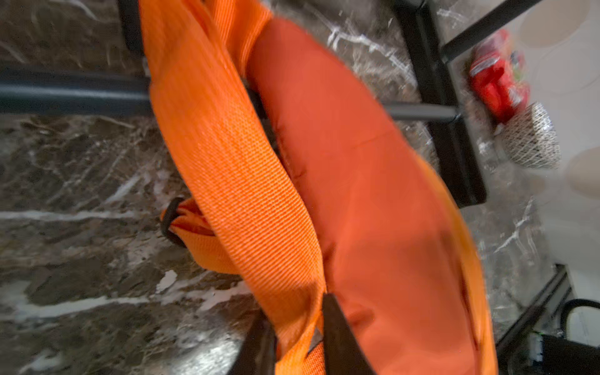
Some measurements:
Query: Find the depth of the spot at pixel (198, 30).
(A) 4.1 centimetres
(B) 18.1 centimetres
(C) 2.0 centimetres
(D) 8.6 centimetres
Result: (D)
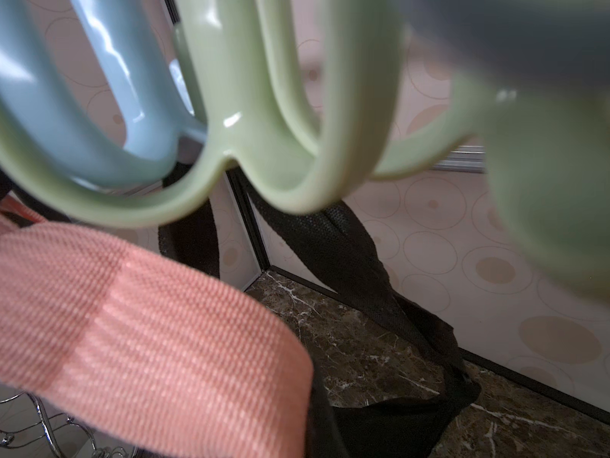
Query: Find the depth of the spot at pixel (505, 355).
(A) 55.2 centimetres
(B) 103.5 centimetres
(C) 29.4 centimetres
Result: (A)
